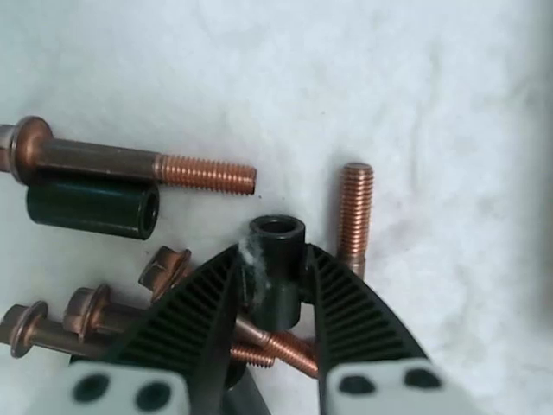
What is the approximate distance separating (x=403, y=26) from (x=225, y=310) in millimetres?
94

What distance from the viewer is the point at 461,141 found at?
0.121 meters

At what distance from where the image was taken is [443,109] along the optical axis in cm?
11.7

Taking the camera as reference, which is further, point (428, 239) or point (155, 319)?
point (428, 239)

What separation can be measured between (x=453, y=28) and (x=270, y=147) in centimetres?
6.2

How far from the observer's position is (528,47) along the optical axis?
111mm

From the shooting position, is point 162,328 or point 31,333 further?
point 31,333

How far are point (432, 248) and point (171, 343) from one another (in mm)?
90

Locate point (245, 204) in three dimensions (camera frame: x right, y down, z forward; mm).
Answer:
(-13, -1, 130)

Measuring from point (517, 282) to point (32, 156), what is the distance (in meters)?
0.163

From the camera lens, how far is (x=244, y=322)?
5.28 inches

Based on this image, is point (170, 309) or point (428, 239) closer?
point (170, 309)

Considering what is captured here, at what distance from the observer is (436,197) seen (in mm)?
128

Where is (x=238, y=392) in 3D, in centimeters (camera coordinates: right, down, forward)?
(-1.6, 6.6, 13.9)

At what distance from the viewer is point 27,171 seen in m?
0.115

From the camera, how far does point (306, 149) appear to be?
123 mm

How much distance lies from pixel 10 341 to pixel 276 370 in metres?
0.094

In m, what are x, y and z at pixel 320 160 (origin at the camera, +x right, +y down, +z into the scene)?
(0.011, -0.015, 0.124)

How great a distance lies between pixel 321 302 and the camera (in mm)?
104

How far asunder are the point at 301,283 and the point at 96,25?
0.096 metres

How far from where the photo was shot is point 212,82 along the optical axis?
0.380ft
